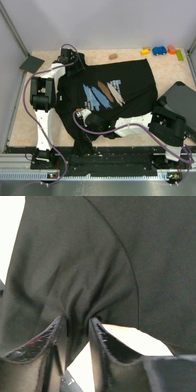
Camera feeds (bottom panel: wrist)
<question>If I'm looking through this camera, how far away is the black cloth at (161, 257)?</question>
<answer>Maybe 13 centimeters.</answer>
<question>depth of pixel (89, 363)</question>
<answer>That's 17 centimeters.</answer>
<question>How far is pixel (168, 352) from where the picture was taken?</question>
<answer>It's 15 centimeters away.</answer>
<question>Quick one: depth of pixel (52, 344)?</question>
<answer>Its depth is about 9 centimeters.</answer>
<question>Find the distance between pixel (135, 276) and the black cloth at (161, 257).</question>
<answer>Roughly 2 centimeters.</answer>
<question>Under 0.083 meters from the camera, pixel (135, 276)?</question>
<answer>no</answer>
